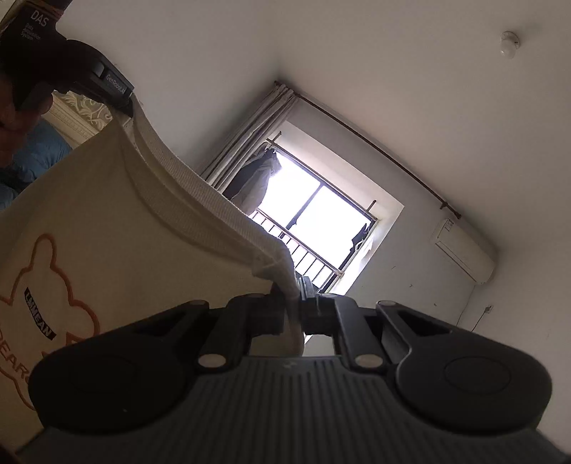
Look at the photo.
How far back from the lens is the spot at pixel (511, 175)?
170.1 centimeters.
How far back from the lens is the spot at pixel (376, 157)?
299.6 centimeters.
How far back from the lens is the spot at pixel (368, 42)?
177.2 centimeters.
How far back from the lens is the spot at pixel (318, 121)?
316.6 centimeters.
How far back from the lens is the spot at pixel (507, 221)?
211.2 centimeters.
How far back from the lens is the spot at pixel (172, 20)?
142.3 centimeters.
